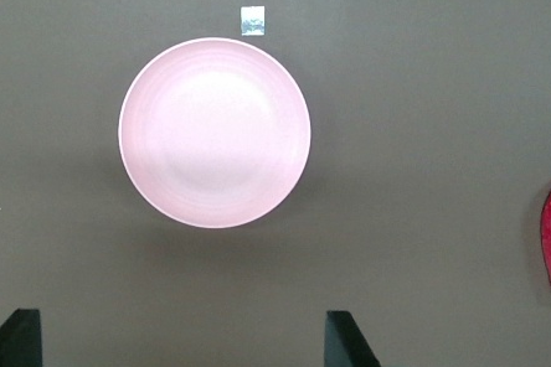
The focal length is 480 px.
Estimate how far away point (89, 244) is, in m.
0.544
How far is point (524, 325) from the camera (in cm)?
53.9
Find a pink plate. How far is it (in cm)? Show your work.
Position in the image: (215, 130)
Endpoints: (118, 133), (309, 133)
Apparent span = 309 - 118 = 191 px
Physical span ≈ 19.8 cm
Distance = focal length * physical span / apparent span = 480 * 19.8 / 191 = 49.8 cm
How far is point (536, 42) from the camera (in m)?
0.493
